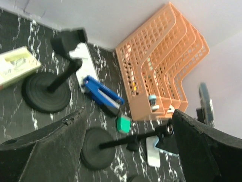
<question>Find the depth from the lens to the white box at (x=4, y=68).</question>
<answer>33.9cm.</answer>
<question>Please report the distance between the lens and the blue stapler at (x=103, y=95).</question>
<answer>50.4cm.</answer>
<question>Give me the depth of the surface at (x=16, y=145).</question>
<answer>About 7.0cm.</answer>
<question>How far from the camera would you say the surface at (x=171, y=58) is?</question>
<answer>Maybe 74.3cm.</answer>
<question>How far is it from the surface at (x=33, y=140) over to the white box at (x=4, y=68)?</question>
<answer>approx 32.8cm</answer>
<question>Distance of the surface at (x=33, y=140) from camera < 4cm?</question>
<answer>No.</answer>
